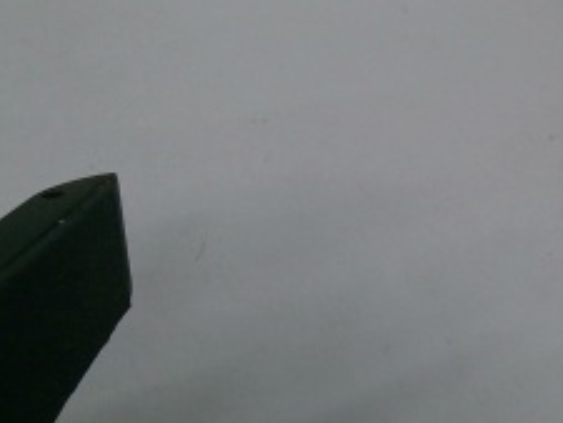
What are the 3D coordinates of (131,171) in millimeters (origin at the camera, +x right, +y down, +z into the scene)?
(-40, -11, 153)

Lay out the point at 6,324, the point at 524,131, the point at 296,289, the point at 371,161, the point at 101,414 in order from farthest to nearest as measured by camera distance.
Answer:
the point at 524,131
the point at 371,161
the point at 296,289
the point at 101,414
the point at 6,324

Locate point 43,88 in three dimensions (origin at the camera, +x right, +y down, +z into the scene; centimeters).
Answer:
(-6.8, -3.6, 16.4)

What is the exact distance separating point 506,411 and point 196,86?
0.424 ft

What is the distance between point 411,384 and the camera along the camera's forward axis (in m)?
0.132

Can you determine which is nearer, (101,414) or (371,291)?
(101,414)

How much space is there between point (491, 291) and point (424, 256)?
0.071 ft

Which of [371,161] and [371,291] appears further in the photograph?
[371,161]

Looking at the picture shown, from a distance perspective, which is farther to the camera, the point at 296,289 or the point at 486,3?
the point at 486,3

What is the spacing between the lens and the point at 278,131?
0.170 metres

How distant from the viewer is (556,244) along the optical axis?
0.163m

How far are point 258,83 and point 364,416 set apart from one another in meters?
0.108

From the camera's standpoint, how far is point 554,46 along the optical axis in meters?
0.223

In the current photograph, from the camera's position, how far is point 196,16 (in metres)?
0.193

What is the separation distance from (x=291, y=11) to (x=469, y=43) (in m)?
0.074

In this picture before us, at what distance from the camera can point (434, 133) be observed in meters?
0.181

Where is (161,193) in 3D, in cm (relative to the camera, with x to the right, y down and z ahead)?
(-3.2, -0.5, 15.1)

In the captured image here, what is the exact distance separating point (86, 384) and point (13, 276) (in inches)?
2.37

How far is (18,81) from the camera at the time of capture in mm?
164

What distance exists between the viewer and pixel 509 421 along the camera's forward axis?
0.130m

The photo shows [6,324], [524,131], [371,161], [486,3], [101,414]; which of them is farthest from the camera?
[486,3]

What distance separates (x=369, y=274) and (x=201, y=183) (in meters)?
0.053

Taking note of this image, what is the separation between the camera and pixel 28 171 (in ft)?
0.487
